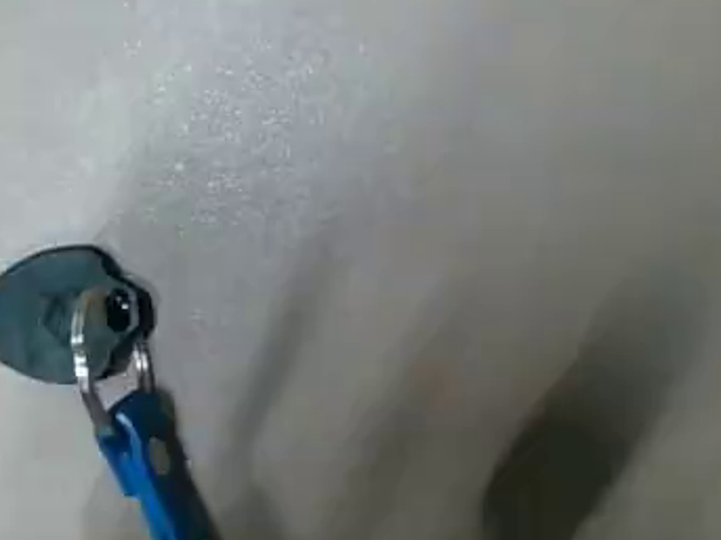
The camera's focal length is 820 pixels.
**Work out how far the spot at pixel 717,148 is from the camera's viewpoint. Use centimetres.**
17.7 centimetres.

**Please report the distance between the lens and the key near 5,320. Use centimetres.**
16.2 centimetres.

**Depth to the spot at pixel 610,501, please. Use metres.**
0.177 metres.

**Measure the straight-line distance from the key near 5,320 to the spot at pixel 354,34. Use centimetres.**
9.1 centimetres.

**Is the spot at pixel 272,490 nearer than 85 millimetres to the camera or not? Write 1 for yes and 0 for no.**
0

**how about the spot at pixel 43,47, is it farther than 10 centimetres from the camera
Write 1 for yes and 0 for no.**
1

